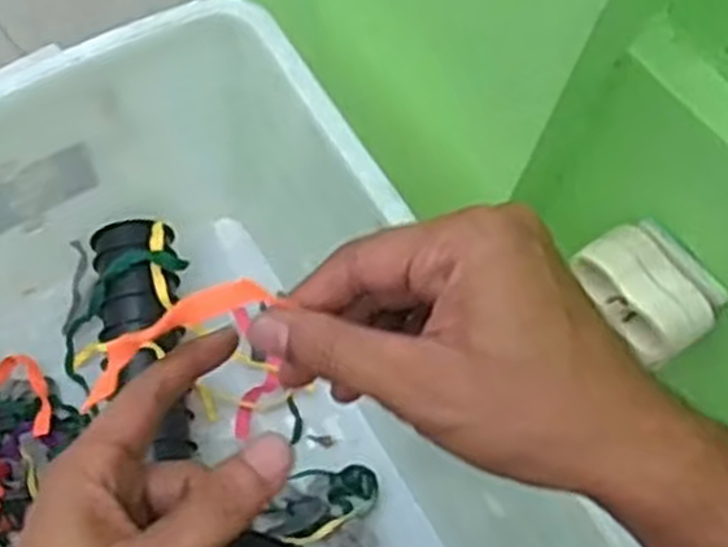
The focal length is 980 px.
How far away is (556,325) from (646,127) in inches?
15.96

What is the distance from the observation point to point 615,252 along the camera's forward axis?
724mm

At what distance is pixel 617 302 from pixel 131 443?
0.46 m

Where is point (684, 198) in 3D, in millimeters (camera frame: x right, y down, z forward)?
(202, -46, 705)

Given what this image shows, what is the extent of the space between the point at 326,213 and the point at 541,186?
0.18 meters

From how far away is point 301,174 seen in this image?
73.9 cm

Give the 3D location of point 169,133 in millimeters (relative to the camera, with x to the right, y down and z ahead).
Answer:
(-162, -114, 795)

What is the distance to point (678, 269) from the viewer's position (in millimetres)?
720

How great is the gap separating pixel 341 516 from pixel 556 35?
42.9cm

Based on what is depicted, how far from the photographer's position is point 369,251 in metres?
0.34

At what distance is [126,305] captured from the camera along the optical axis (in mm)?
843

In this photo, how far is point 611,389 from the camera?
318 mm

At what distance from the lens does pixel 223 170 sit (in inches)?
33.10

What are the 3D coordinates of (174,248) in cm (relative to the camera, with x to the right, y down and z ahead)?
(-17.8, -2.2, 89.2)

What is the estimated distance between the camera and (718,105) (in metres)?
0.65

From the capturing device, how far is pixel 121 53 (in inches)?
27.07
